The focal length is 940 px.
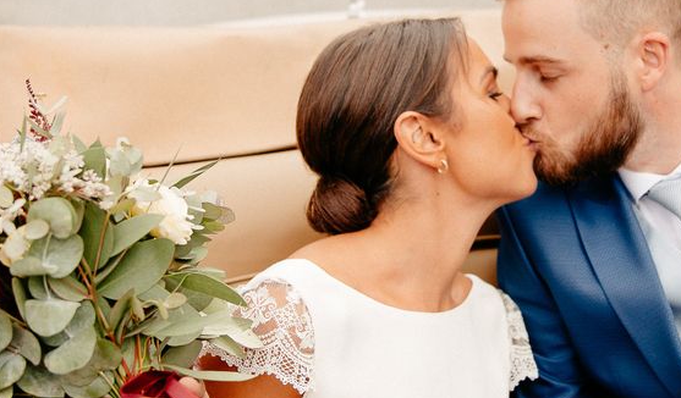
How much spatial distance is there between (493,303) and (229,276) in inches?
23.9

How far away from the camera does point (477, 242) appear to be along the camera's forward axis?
7.84 feet

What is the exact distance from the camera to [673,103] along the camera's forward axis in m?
2.10

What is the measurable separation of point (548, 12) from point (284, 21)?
1.17m

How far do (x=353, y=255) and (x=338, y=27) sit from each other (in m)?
0.97

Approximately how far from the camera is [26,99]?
2.29m

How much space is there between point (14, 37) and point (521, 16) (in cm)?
129

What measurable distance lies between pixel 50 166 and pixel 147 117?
0.92 metres

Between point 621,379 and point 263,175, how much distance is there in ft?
3.10

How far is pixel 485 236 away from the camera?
2387 millimetres

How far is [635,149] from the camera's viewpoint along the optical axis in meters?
2.08

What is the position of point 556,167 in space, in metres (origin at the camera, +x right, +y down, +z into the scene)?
(0.47, -0.07, 1.99)

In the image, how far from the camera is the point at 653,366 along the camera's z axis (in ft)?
6.30

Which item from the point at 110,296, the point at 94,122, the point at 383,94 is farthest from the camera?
the point at 94,122

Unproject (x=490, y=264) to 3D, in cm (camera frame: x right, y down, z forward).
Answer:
(38, 17, 237)

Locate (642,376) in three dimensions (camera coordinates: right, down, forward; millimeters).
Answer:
(636, 375, 1960)

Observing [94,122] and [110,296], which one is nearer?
[110,296]

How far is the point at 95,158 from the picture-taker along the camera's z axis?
151 centimetres

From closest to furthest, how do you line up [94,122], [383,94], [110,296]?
[110,296]
[383,94]
[94,122]

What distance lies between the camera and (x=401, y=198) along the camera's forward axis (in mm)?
1878

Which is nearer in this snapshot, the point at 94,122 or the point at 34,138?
the point at 34,138

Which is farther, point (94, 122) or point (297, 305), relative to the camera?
point (94, 122)

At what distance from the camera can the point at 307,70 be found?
2.47 m
